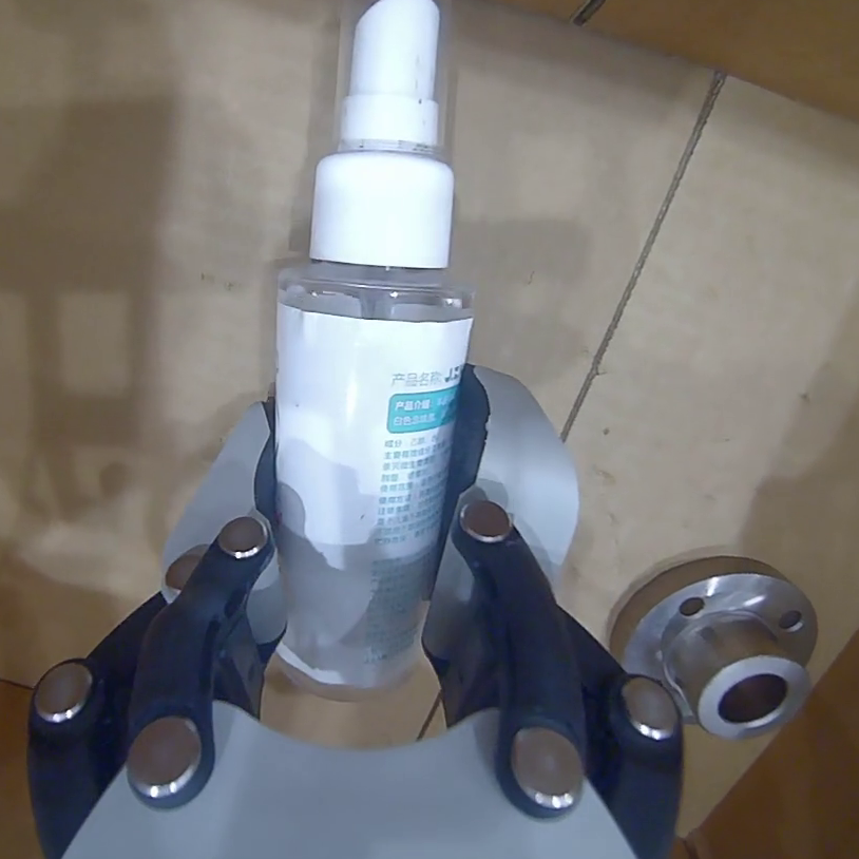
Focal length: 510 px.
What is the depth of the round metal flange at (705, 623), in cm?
13.2
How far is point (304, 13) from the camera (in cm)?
9.9
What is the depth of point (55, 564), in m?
0.151
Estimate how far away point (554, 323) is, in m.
0.117
